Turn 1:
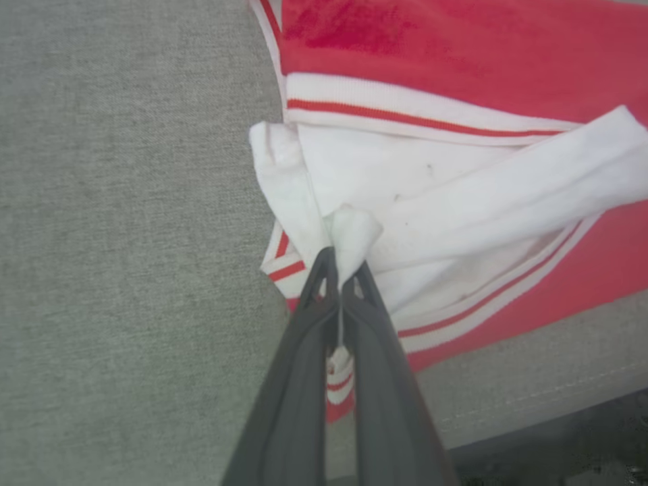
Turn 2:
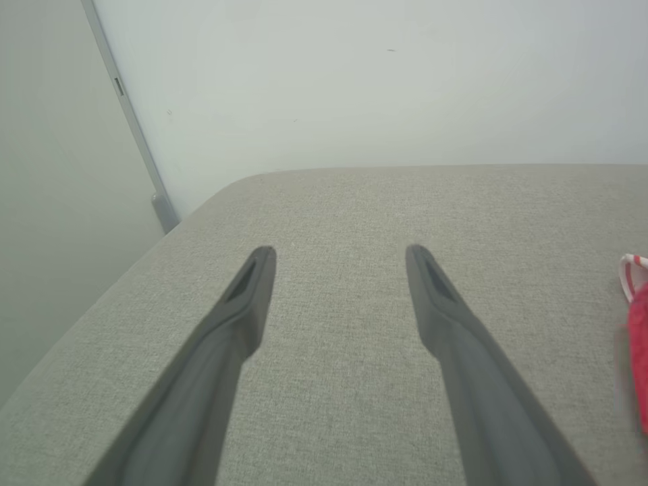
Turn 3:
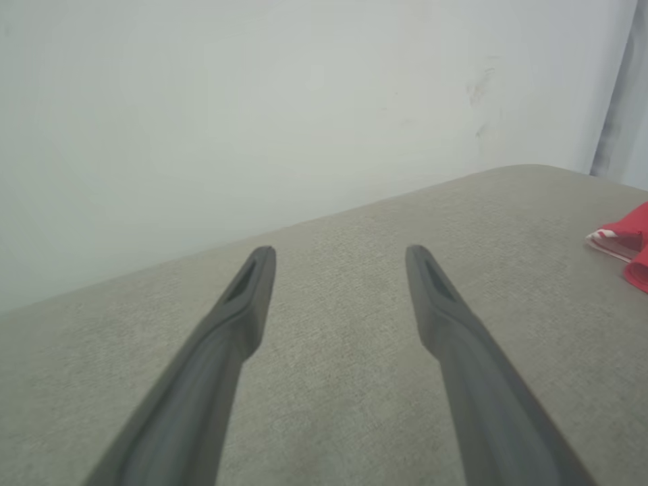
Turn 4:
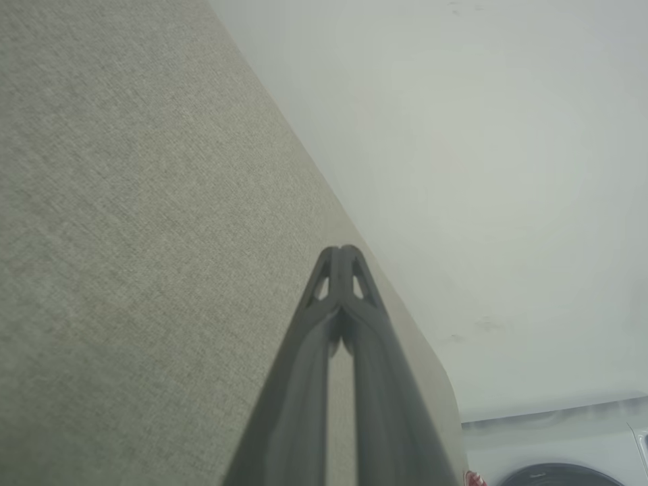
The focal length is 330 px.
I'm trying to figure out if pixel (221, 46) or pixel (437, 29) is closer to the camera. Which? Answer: Pixel (221, 46)
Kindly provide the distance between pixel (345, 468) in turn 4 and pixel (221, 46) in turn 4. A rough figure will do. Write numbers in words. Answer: Forty centimetres
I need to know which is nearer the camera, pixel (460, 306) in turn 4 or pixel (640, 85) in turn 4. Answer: Pixel (640, 85) in turn 4
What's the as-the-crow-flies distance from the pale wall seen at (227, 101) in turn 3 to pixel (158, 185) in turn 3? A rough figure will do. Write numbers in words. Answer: Sixteen centimetres
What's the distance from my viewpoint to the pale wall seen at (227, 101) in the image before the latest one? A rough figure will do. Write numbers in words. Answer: Forty-eight centimetres
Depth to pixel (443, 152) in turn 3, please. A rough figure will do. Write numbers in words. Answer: Sixty-seven centimetres
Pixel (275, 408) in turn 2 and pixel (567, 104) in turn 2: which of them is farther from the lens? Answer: Pixel (567, 104) in turn 2
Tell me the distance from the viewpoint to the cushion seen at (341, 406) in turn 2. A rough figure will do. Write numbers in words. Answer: Twenty-one centimetres
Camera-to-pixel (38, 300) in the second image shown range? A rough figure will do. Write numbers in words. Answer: Sixty-two centimetres
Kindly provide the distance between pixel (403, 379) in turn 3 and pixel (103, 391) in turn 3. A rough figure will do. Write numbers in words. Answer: Nineteen centimetres
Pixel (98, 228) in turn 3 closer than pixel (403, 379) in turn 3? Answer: Nope
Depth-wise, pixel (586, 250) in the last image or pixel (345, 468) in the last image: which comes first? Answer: Pixel (345, 468) in the last image
